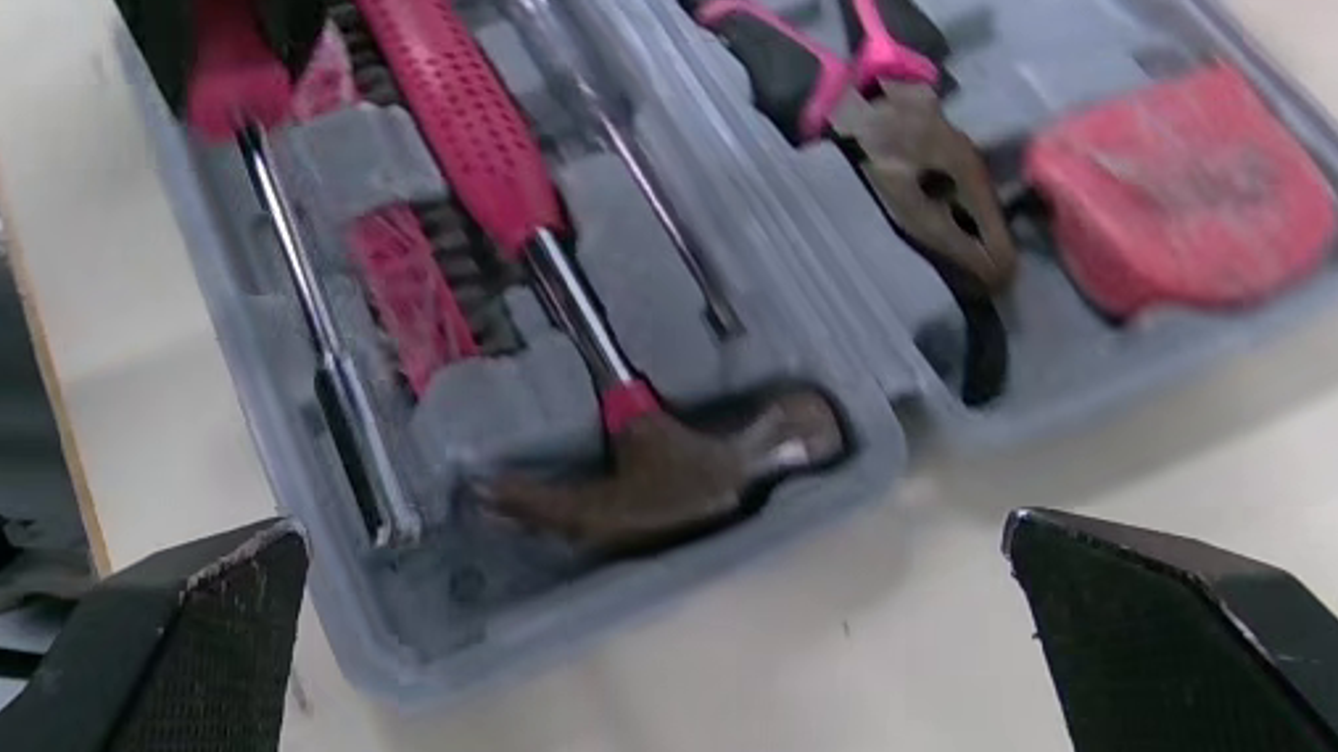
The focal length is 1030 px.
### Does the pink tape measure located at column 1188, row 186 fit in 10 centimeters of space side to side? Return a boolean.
true

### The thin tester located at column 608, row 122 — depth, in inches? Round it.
I'd say 10 inches.

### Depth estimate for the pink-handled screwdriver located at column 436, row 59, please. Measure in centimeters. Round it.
About 25 centimeters from the camera.

